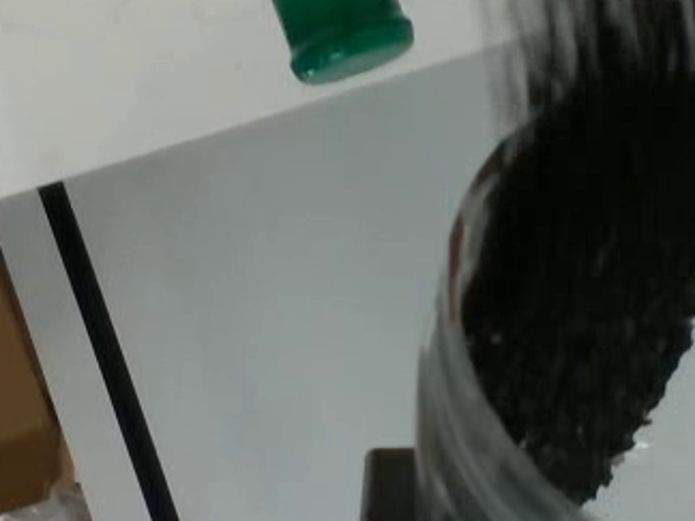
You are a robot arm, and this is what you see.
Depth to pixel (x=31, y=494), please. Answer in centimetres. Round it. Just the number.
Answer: 120
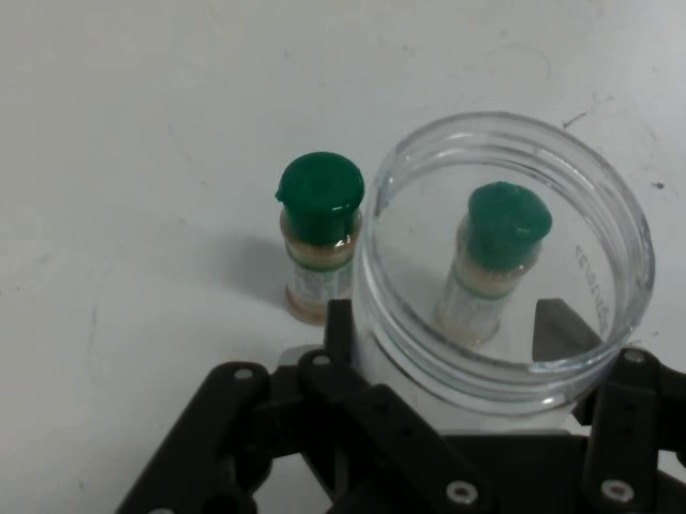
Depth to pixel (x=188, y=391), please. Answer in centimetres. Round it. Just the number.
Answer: 33
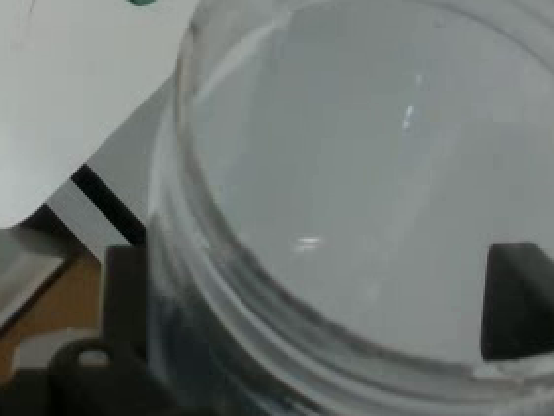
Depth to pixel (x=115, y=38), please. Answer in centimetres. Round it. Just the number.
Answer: 68
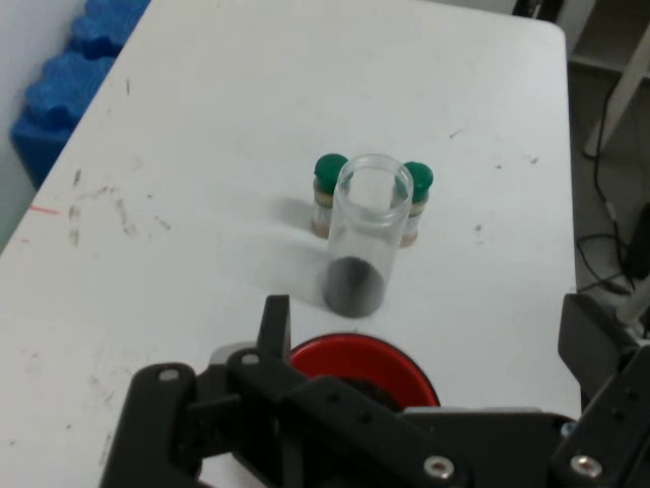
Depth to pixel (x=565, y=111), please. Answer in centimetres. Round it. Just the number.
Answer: 80
